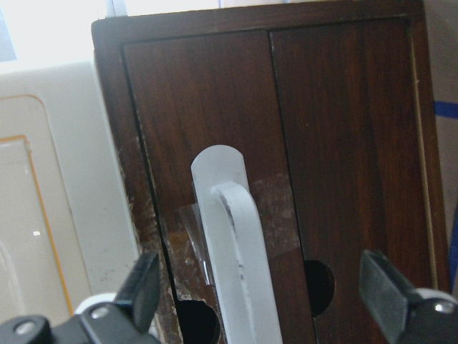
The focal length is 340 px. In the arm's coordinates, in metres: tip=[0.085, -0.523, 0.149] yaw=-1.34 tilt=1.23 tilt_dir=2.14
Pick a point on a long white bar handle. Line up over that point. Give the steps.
Long white bar handle: pixel (231, 222)
Where the gripper would land: (258, 252)
Error right in the image: about -0.009 m
Error up in the image: about 0.013 m
Image right, in the arm's axes = (cos(yaw), sin(yaw)) = (cos(-1.34), sin(-1.34)) = (0.229, -0.973)
Image up, in the arm's axes = (-sin(yaw), cos(yaw)) = (0.973, 0.229)
Move = error right * image right + error up * image up = -0.009 * (0.229, -0.973) + 0.013 * (0.973, 0.229) = (0.011, 0.012) m
Goal = tip + move = (0.085, -0.523) + (0.011, 0.012) = (0.096, -0.511) m
Distance to move = sqrt(0.011^2 + 0.012^2) = 0.016 m
Lined up already (within 0.02 m)? 0.016 < 0.02, so yes
